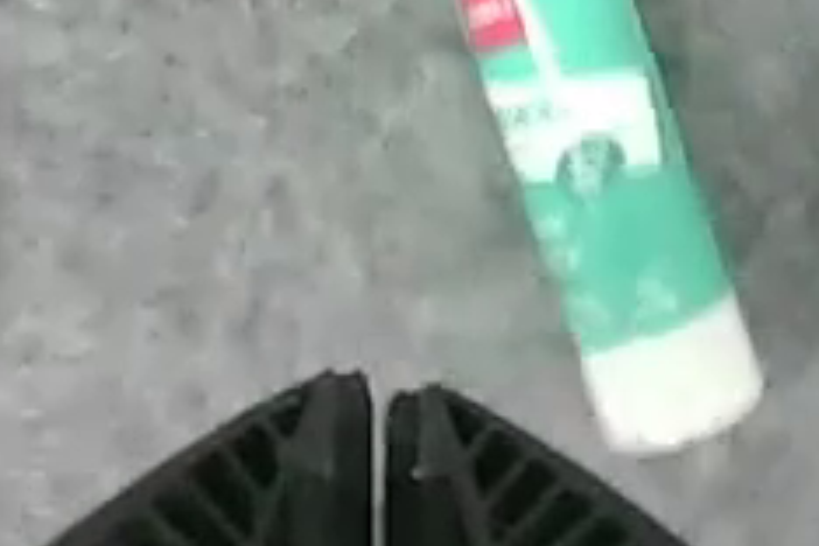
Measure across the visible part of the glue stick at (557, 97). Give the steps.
Real span: about 1.9 cm
Edges: (496, 119), (655, 63)
Apparent span = sqrt((655 - 496)^2 + (119 - 63)^2) = 169 px
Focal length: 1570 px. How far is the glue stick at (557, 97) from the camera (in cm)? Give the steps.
Depth = focal length * real span / apparent span = 1570 * 1.9 / 169 = 17.7 cm
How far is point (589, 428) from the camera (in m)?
0.193
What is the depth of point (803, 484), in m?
0.196
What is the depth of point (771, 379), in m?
0.194
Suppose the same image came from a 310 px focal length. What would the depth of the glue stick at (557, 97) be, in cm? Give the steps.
Depth = focal length * real span / apparent span = 310 * 1.9 / 169 = 3.5 cm
